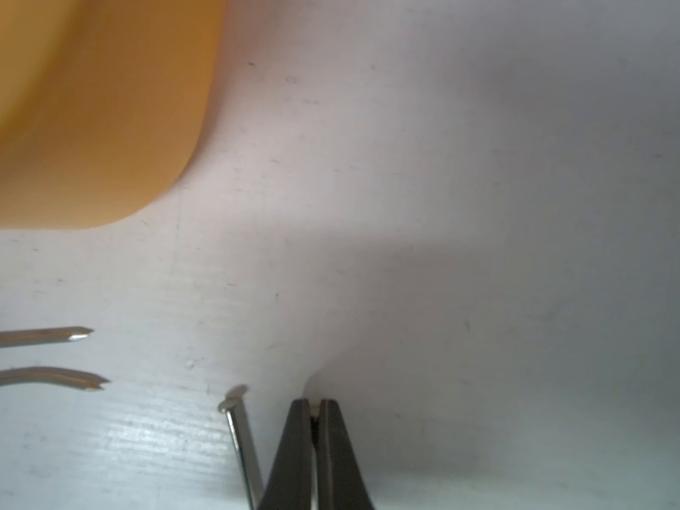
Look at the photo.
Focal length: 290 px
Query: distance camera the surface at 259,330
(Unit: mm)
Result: 97 mm
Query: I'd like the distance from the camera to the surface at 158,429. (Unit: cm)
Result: 9.3 cm
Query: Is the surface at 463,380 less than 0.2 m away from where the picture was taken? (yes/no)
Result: yes
